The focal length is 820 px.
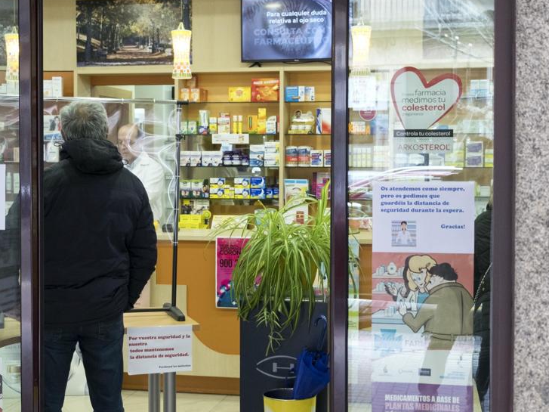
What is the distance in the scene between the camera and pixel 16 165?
3.01 metres

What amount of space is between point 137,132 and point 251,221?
108 cm

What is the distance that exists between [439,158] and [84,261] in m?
1.81

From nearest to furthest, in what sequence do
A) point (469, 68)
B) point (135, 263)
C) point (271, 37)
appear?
point (469, 68)
point (135, 263)
point (271, 37)

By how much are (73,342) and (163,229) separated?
1.64 metres

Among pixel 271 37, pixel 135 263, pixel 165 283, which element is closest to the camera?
pixel 135 263

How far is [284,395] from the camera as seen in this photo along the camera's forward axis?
3914 millimetres

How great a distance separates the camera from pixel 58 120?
5.71 metres

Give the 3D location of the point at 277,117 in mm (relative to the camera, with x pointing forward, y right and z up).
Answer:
(7447, 29, 802)

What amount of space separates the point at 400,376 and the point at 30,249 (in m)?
1.40

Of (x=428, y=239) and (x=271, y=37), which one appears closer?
(x=428, y=239)

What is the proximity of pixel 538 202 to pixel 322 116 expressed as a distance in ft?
20.2

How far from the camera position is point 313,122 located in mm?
7375

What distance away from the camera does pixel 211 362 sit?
579 cm

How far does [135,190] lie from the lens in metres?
3.94

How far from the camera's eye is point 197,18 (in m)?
7.54

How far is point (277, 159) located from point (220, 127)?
2.07ft

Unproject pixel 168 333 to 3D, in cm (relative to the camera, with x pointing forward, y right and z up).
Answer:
(417, -54, -64)

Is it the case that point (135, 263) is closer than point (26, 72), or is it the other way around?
point (26, 72)

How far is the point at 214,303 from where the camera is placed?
577cm

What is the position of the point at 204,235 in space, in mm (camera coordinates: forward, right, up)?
(5928, -505, -213)

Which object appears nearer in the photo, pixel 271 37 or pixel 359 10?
pixel 359 10

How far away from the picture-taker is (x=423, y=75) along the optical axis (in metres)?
2.74
